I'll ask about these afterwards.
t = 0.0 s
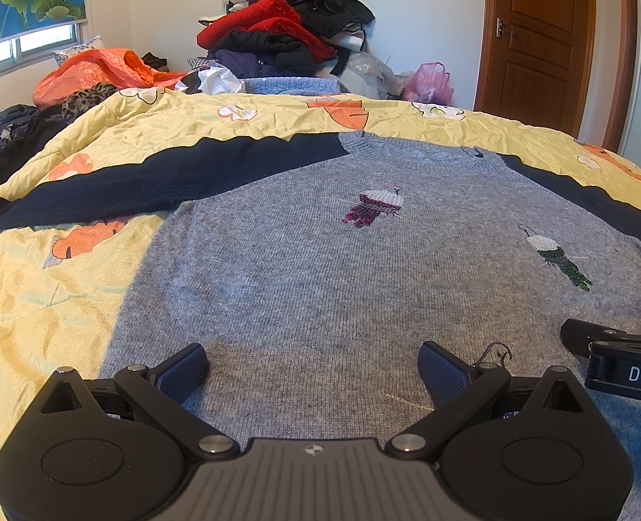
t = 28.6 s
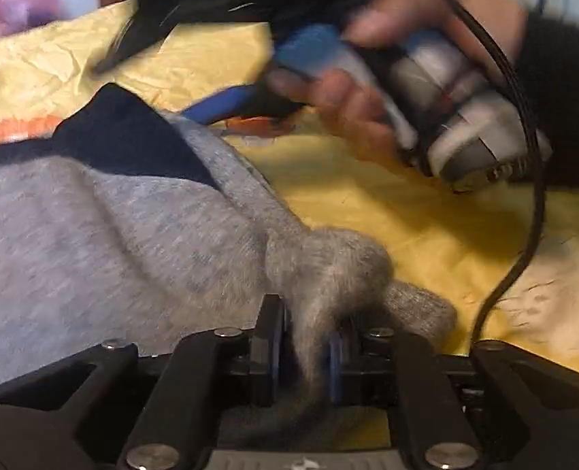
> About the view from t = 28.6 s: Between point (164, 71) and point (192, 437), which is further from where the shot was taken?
point (164, 71)
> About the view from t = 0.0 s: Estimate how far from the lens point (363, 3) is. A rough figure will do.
1605 millimeters
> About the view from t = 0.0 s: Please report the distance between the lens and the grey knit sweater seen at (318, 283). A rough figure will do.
174 millimeters
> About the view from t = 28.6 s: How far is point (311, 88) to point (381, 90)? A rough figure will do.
35 millimeters
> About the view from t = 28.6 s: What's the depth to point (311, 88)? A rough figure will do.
225 millimeters
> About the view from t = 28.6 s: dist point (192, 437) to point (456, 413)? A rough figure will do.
40 millimeters
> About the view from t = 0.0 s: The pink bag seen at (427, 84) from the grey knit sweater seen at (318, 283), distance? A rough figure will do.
1883 millimeters
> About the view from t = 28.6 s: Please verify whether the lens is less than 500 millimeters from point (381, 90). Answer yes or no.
yes
